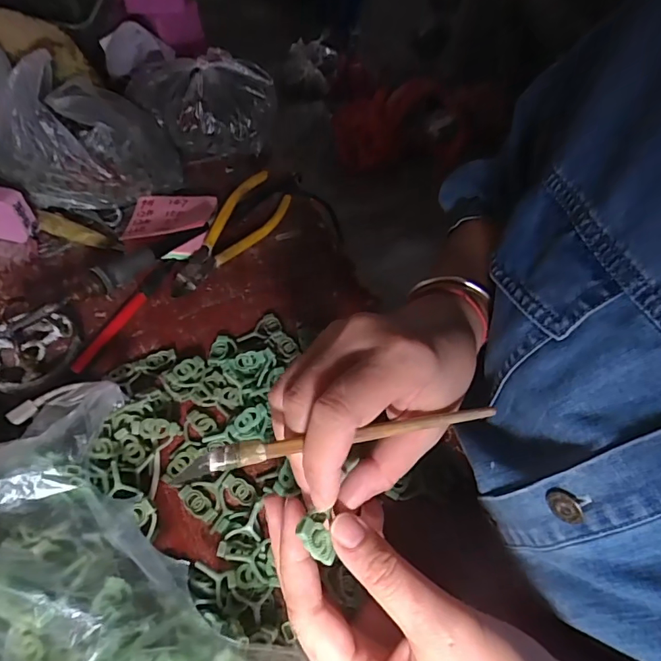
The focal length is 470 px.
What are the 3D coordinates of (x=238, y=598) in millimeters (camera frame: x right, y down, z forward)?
(-50, 147, 251)

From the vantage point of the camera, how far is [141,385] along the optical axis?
33.2cm

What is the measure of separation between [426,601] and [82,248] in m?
0.392

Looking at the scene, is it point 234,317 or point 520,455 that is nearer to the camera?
point 520,455

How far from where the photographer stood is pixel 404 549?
29.0 centimetres

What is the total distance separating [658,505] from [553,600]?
0.269 ft

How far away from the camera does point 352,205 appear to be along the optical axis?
1.681 m

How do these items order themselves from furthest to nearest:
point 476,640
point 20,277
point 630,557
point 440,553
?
1. point 20,277
2. point 440,553
3. point 630,557
4. point 476,640

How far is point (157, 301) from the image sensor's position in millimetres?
389

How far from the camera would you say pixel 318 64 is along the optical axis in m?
2.410

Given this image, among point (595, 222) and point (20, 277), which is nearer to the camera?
point (595, 222)

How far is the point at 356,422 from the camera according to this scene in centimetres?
18.9

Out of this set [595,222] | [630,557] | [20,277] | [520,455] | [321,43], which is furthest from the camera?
[321,43]

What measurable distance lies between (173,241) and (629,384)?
1.117 ft

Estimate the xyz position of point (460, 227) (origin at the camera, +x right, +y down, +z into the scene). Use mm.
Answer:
(106, -84, 385)

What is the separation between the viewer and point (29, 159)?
390 mm

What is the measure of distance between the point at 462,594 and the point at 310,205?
1.156 feet

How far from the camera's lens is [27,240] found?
412mm

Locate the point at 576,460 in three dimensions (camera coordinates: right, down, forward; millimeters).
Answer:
(113, 60, 216)

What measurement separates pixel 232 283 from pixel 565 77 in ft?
0.940

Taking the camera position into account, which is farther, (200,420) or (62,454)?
(200,420)

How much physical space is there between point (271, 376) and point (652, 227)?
240 millimetres

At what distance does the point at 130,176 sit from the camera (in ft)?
1.357
